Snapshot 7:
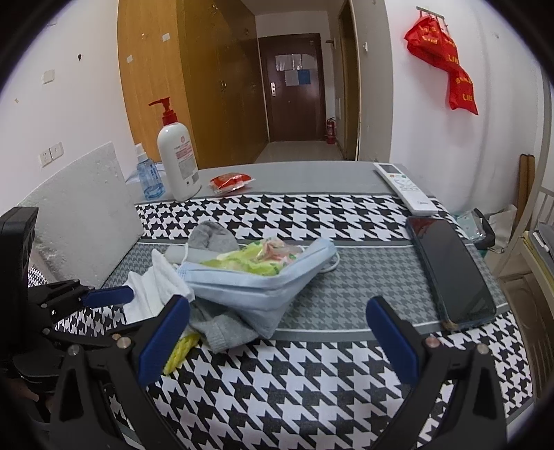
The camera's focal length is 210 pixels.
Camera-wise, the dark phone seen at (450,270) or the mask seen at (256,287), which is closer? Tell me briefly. The nearer one is the mask.
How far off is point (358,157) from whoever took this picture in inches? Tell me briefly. That's 74.1 inches.
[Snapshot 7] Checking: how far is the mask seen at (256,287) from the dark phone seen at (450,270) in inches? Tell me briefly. About 7.9 inches, straight-line.
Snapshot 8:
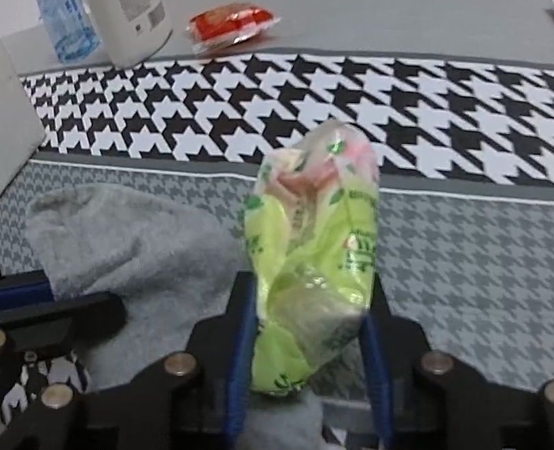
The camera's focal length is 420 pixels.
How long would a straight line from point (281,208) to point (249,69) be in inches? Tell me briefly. My estimate is 7.7 inches.
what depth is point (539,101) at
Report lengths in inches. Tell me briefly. 8.5 inches.
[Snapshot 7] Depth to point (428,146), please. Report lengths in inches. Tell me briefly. About 38.2 inches.
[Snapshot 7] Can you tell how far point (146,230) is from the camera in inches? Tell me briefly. Point (146,230) sits about 12.0 inches away.
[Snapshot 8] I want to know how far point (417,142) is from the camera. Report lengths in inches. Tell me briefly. Its depth is about 8.4 inches.
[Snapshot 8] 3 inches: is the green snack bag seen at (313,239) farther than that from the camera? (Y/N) Y
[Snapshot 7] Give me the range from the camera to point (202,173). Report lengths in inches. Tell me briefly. Maybe 18.5 inches.
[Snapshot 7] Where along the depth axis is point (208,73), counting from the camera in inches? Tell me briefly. 50.7 inches from the camera.
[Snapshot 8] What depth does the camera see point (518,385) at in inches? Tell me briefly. 5.0 inches from the camera.
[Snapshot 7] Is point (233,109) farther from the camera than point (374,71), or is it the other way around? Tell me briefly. Point (233,109) is deeper.
